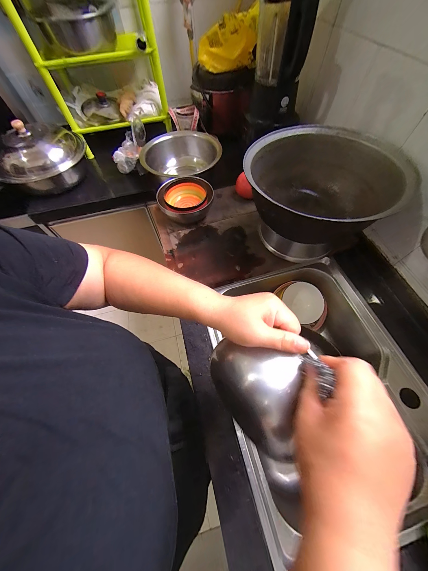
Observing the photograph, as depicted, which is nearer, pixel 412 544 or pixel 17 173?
pixel 412 544

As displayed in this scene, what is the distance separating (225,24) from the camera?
644mm

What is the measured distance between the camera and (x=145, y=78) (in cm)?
91.5

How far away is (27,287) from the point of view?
7.55 inches

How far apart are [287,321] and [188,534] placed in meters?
0.46

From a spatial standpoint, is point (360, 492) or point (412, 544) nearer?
point (360, 492)

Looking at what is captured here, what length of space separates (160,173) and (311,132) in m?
0.48

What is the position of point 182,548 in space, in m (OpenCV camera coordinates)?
(-0.055, 0.462, 0.350)

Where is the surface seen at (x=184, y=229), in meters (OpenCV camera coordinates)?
(-0.097, -0.183, 0.653)

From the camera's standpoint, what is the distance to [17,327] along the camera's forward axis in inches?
6.63

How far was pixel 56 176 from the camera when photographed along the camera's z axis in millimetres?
767

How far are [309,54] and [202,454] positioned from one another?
113.7cm

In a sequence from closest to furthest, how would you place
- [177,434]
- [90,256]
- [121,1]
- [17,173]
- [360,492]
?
[360,492], [90,256], [177,434], [17,173], [121,1]

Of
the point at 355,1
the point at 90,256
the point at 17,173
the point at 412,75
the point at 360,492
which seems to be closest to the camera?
the point at 360,492

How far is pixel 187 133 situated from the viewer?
0.81 metres

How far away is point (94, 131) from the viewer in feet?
2.94

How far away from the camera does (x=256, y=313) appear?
21.3 cm

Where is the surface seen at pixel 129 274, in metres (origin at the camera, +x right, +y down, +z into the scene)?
(-0.117, -0.015, 0.274)

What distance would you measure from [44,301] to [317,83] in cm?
94.9

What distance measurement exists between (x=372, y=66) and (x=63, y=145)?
1.02 meters

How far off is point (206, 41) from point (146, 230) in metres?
0.73

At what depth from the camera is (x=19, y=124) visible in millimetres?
707

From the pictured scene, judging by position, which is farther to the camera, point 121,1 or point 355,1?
point 121,1
